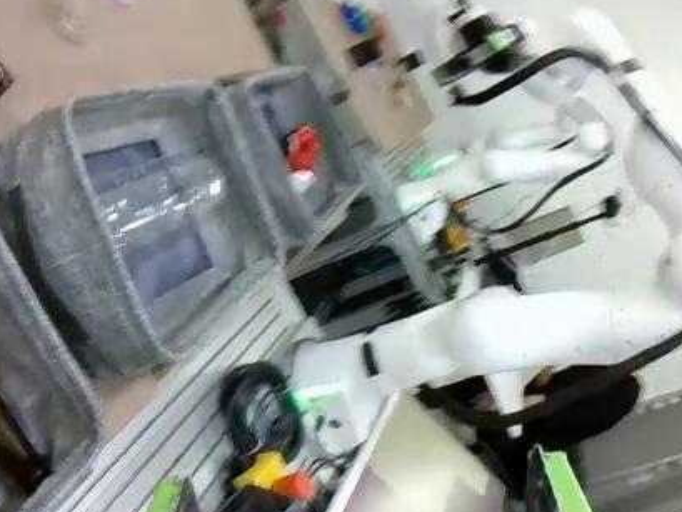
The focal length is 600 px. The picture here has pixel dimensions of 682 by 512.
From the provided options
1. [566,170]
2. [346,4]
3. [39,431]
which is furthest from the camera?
[346,4]

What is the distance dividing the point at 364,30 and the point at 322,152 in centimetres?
134.0

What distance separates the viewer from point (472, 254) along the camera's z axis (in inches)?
94.52

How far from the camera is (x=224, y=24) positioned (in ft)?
3.140

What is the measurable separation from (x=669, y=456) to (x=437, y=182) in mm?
2431

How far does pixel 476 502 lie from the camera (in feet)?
3.897

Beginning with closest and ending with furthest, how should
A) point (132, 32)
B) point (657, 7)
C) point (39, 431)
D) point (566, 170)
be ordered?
point (39, 431), point (132, 32), point (566, 170), point (657, 7)

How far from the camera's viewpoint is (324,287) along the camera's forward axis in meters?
2.339

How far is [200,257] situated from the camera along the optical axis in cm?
65.2

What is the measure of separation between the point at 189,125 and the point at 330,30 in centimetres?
134.1

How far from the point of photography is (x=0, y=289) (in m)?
0.356

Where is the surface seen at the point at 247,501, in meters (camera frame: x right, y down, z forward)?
(-0.113, 0.293, 0.680)

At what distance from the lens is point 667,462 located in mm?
3085

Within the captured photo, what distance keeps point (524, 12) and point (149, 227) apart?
3.049 metres

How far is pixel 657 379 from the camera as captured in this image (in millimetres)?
3605

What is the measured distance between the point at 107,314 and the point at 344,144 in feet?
2.160

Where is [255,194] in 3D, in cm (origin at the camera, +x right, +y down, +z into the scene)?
(-9.5, -7.0, 67.1)

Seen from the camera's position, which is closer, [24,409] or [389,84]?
[24,409]

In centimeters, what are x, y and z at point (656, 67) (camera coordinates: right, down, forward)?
(172.2, -107.5, 292.8)

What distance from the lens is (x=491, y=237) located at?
2665mm

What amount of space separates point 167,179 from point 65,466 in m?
0.350

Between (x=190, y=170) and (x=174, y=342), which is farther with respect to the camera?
(x=190, y=170)

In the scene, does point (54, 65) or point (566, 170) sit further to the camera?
point (566, 170)
